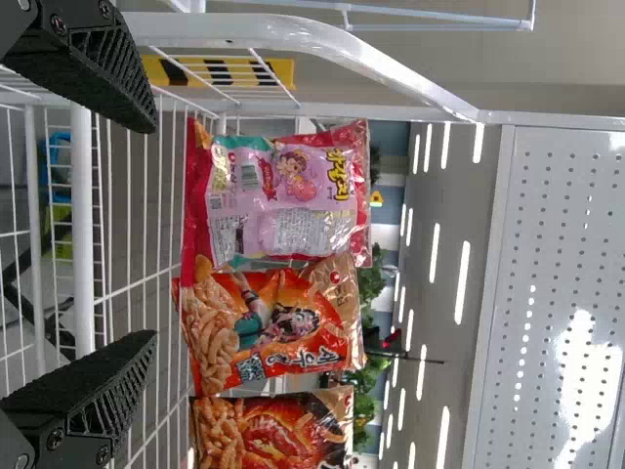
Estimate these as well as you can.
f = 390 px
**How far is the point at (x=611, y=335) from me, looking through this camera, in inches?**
18.2 inches

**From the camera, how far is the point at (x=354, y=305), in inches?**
18.0 inches

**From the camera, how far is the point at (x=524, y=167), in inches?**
17.9 inches

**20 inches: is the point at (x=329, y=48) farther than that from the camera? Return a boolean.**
false

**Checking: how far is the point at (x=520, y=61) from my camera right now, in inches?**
53.2 inches

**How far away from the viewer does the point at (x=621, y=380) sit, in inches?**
18.5 inches

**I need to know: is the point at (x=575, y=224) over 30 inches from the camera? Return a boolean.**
false

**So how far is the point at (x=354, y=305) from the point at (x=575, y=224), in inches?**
11.0 inches

